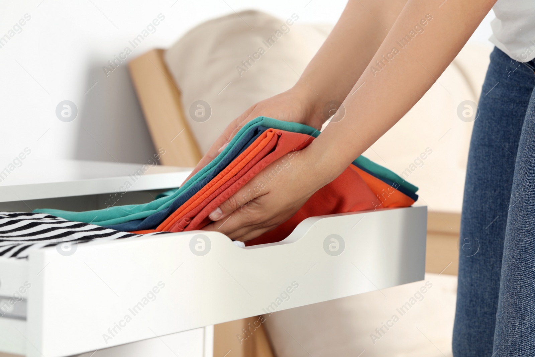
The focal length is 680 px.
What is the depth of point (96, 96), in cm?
123.0
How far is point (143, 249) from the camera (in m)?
0.552
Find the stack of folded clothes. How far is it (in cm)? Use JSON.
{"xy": [243, 170], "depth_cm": 63.2}
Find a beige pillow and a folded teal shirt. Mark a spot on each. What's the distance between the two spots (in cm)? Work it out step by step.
Beige pillow: pixel (227, 68), depth ≈ 124.7 cm
Folded teal shirt: pixel (165, 202), depth ≈ 67.2 cm
Gap across the image ≈ 22.7 cm
Depth gap = 124.7 - 67.2 = 57.5 cm
Straight-line distance = sqrt(gap across the image^2 + depth gap^2) = sqrt(22.7^2 + 57.5^2) = 61.8 cm
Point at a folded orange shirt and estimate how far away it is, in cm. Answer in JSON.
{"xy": [318, 204], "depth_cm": 73.2}
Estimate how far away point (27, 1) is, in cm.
108.7
